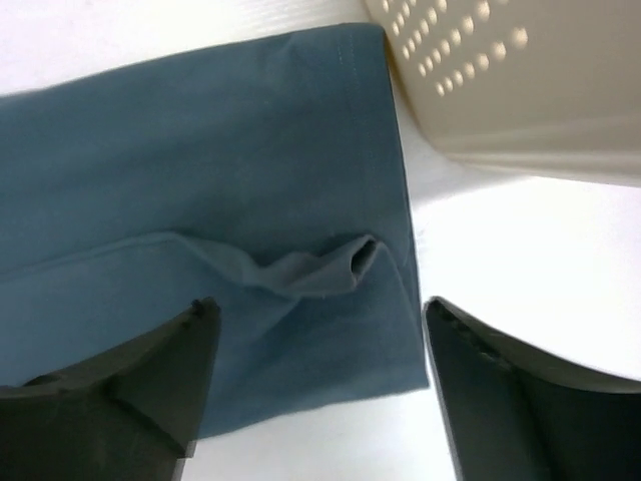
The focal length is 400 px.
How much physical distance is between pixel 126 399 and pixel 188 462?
0.688 ft

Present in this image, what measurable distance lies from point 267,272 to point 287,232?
2.4 cm

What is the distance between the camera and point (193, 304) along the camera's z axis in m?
0.130

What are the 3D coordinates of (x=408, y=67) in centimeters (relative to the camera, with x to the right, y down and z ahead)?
(4.0, -8.0, 17.5)

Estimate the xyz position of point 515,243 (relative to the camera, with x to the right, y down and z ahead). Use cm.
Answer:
(11.5, -0.1, 22.7)

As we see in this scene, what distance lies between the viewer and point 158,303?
22.4 cm

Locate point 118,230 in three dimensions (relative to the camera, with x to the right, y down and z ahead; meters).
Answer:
(-0.113, -0.007, 0.216)

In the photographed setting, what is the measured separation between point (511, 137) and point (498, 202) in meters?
0.107

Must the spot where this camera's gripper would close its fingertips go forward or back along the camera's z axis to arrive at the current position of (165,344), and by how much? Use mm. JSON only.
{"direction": "back", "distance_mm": 51}

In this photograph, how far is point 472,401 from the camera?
10.0 cm

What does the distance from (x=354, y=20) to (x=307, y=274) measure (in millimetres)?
137

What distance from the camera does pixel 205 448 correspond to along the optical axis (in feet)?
0.813

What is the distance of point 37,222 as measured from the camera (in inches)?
8.42

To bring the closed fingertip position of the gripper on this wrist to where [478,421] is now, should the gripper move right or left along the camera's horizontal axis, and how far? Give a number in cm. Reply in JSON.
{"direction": "right", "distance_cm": 4.1}

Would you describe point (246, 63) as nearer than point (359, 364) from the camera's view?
Yes

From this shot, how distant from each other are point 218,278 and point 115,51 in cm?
13.3

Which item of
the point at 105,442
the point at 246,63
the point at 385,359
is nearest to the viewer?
the point at 105,442

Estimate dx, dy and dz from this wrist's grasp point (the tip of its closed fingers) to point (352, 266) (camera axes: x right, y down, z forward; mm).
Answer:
(19, -11, 70)

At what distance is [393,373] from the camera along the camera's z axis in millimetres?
239

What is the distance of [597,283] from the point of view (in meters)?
0.234

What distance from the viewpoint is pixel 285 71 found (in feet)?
0.660

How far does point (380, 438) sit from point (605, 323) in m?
0.161

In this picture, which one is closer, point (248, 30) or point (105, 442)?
point (105, 442)

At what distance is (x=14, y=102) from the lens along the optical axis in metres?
0.203

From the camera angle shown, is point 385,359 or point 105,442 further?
point 385,359

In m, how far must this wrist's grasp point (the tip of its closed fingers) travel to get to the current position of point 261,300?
0.084

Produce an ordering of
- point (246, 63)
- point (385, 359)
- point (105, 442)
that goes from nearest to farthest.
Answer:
point (105, 442)
point (246, 63)
point (385, 359)
